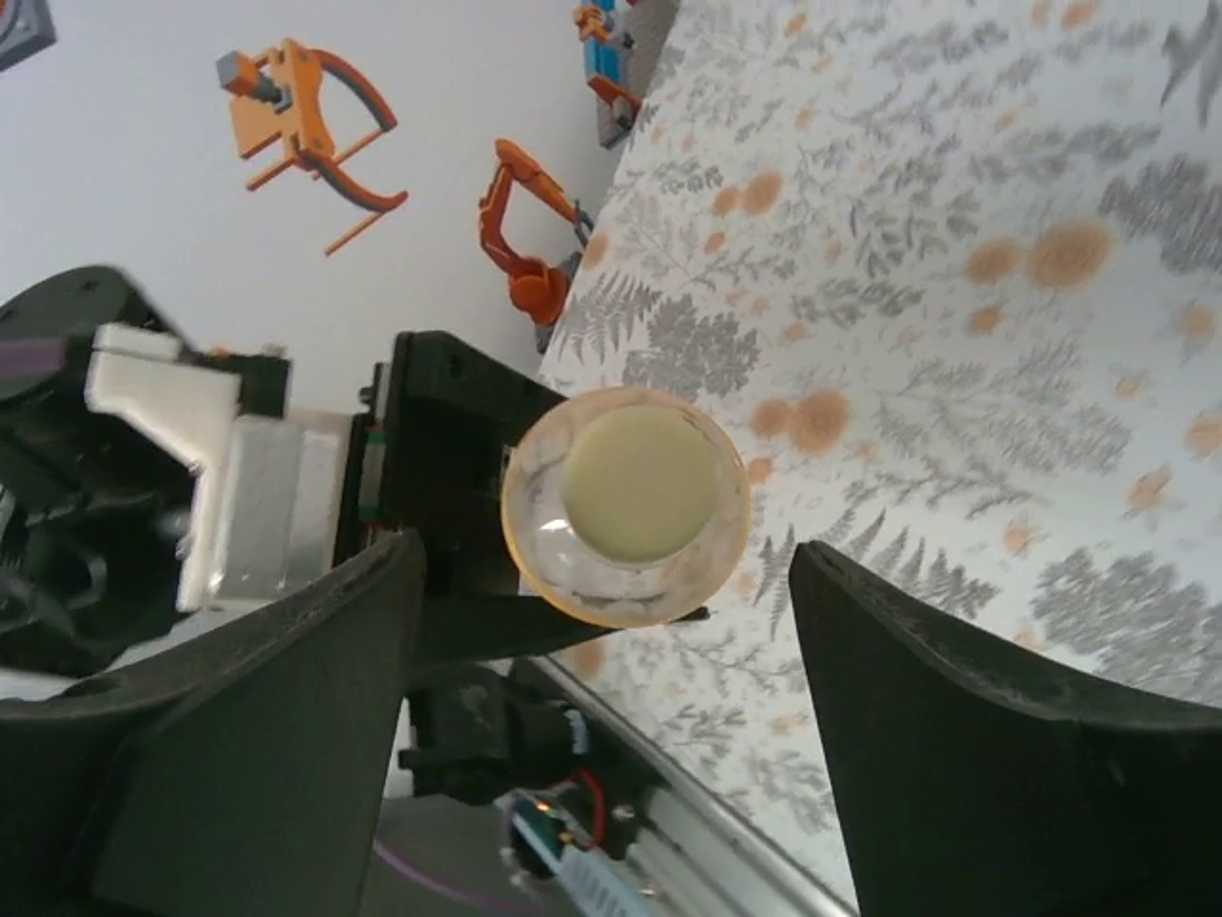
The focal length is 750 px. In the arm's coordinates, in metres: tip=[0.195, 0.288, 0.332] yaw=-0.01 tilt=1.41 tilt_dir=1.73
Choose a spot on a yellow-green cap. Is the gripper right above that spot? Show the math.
Yellow-green cap: at (640, 484)
Spot straight below the gripper: (605, 552)
Offset right in the picture ~ 0.016 m
Offset up in the picture ~ 0.008 m
Picture right, in the arm's axes = (cos(yaw), sin(yaw)) = (cos(-0.01), sin(-0.01)) = (1.000, -0.010)
Picture up, in the arm's axes = (-sin(yaw), cos(yaw)) = (0.010, 1.000)
Move = offset right * picture right + offset up * picture up = 0.016 * (1.000, -0.010) + 0.008 * (0.010, 1.000) = (0.016, 0.008) m
New position = tip + move = (0.195, 0.288) + (0.016, 0.008) = (0.211, 0.296) m
Length of the move = sqrt(0.016**2 + 0.008**2) = 0.018 m
Lined up (within 0.02 m)? 0.018 < 0.02, so yes
